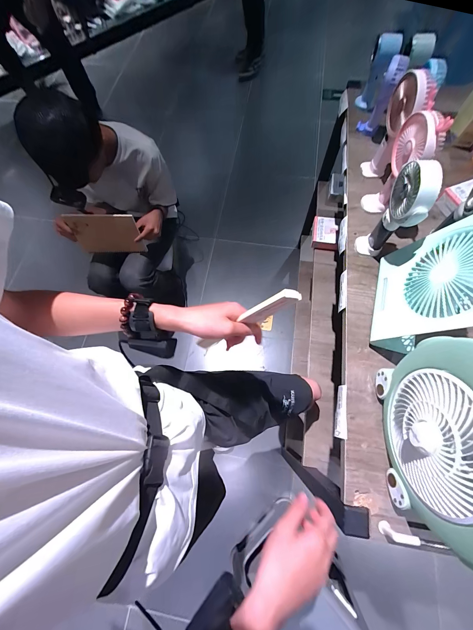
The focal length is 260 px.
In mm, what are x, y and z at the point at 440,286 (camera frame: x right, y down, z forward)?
(336, -48, 430)

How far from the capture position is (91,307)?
1.178ft

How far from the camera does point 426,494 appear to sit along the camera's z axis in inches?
14.20

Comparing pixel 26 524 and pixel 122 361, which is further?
pixel 122 361

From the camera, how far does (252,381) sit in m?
0.573

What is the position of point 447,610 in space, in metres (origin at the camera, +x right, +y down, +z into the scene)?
(0.808, 1.133, 0.998)

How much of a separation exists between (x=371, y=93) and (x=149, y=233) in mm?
844

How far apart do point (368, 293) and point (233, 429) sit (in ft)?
1.330

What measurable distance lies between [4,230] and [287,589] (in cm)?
50.4

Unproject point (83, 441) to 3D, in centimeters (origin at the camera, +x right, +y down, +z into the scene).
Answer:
(-13.4, 11.1, 22.8)

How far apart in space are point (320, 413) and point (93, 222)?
3.315 ft

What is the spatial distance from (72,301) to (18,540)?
0.271m

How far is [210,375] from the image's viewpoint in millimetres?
555

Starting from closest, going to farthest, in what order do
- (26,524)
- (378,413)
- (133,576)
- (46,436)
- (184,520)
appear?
(26,524), (46,436), (133,576), (184,520), (378,413)

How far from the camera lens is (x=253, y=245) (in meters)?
1.627

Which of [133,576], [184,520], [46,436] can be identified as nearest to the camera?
[46,436]

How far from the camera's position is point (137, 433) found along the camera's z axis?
0.303 m

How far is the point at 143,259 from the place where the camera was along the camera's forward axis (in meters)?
1.033

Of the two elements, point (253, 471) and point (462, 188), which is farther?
point (253, 471)

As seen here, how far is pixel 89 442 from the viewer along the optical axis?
23.4cm

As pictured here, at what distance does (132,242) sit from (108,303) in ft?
2.385

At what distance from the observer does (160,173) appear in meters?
1.008

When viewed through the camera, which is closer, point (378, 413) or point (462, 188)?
point (378, 413)
